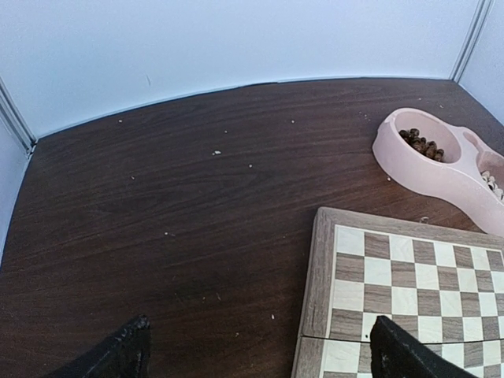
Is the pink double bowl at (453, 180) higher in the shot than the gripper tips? Yes.
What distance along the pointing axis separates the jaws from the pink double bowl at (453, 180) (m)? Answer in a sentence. For the fingertips to be even with the pink double bowl at (453, 180), the arm must advance 0.23 metres.
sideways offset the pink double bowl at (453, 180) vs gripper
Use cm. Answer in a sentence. The lateral offset of the pink double bowl at (453, 180) from the gripper fingertips is 27 centimetres right.
